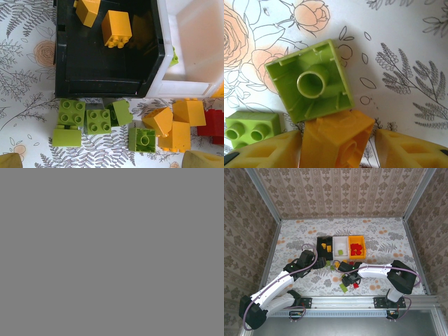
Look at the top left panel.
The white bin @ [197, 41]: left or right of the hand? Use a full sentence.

In this image, the white bin @ [197, 41] sits on the gripper's right.

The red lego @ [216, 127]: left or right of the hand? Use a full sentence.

In this image, the red lego @ [216, 127] sits on the gripper's right.

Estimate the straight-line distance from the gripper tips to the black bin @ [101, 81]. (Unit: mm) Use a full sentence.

Measured from the fingertips, the black bin @ [101, 81] is 113mm away.

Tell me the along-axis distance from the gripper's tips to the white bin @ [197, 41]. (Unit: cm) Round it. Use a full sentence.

Projected onto the approach axis, the distance from the fingertips to the white bin @ [197, 41] comes to 22cm.

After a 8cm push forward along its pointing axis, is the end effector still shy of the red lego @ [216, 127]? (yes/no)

yes

